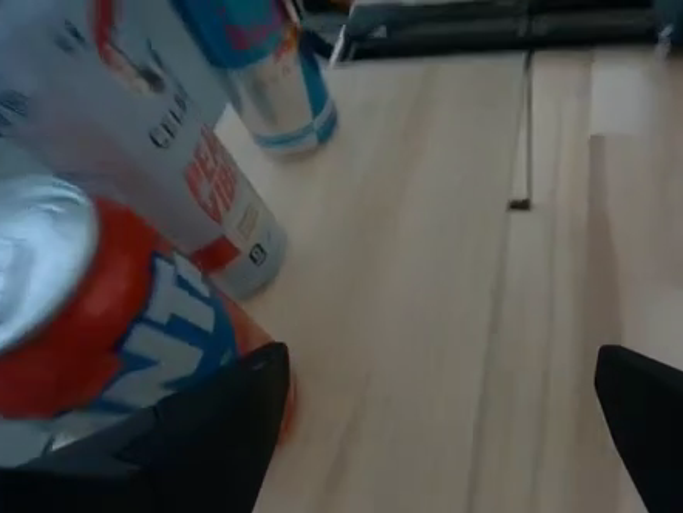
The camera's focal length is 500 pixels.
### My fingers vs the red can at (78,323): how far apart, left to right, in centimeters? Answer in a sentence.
The lateral move that lines the hand up with the red can at (78,323) is 8.7cm left.

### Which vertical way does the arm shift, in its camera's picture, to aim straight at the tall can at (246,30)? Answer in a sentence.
To aim directly at the tall can at (246,30), the end effector must shift, in its own camera frame, up.

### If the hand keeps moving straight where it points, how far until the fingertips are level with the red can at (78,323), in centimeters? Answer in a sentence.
The approach-axis offset between the TCP and the red can at (78,323) is 1.1cm.

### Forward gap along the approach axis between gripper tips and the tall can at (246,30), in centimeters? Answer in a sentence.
For the fingertips to be even with the tall can at (246,30), the arm must advance 15.6cm.

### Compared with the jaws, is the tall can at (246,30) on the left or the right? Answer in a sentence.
To reach the tall can at (246,30), the hand has to go left.

